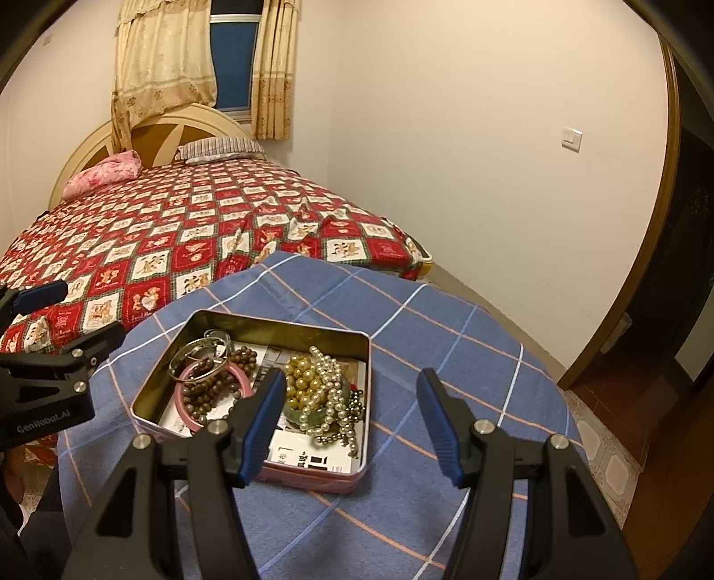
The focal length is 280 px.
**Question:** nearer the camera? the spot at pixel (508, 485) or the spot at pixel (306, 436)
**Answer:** The spot at pixel (508, 485).

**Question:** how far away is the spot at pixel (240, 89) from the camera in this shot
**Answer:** ~159.3cm.

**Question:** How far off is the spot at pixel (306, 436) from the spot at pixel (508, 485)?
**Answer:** ~20.5cm.

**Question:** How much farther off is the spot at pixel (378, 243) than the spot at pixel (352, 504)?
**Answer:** ~40.8cm.

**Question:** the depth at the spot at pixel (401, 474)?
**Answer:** ~20.2cm.

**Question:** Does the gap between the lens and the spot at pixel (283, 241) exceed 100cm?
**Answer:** No.

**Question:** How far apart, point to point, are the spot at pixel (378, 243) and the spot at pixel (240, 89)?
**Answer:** ~213.3cm.

